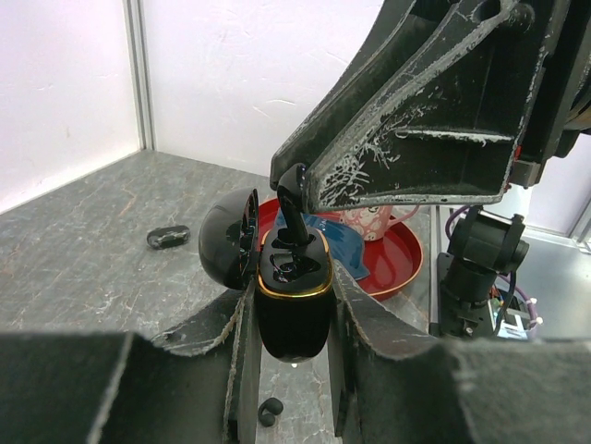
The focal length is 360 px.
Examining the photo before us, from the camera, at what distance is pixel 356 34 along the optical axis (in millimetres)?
691

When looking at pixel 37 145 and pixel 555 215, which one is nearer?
pixel 37 145

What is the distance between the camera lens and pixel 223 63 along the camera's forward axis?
2.613ft

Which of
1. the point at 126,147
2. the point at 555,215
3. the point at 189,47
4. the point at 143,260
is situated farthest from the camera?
the point at 126,147

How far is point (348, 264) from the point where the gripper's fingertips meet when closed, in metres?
0.396

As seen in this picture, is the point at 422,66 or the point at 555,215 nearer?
the point at 422,66

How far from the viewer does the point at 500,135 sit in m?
0.130

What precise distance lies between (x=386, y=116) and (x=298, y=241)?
5.1 centimetres

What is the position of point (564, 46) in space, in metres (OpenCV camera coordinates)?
(0.095, -0.063, 0.128)

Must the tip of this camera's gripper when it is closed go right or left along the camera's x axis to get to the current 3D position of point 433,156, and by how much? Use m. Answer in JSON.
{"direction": "right", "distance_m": 0.049}

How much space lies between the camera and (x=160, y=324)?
43.9cm

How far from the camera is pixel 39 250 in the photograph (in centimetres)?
53.2

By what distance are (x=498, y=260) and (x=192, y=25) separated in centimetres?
75.2

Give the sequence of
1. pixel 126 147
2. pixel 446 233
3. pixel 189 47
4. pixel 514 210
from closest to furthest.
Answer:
pixel 514 210, pixel 446 233, pixel 189 47, pixel 126 147

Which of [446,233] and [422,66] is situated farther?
[446,233]

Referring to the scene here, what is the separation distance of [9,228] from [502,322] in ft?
2.496

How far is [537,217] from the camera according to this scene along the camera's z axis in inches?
29.38

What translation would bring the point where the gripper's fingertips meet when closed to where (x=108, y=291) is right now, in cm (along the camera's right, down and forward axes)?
(-25.3, 7.2, 32.6)

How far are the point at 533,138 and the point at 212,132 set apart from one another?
0.821 metres

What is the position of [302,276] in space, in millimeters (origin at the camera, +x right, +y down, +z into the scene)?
(1, 17, 119)

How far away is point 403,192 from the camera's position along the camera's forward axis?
0.416ft

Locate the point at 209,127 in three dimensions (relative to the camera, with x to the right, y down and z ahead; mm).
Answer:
(-222, -233, 876)

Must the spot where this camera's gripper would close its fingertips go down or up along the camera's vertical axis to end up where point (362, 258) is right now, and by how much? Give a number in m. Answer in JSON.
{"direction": "down", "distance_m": 0.034}

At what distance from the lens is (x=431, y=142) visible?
0.127 m

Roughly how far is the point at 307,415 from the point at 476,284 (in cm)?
29.0

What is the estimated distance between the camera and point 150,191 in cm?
72.2

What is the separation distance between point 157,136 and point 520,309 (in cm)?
87.8
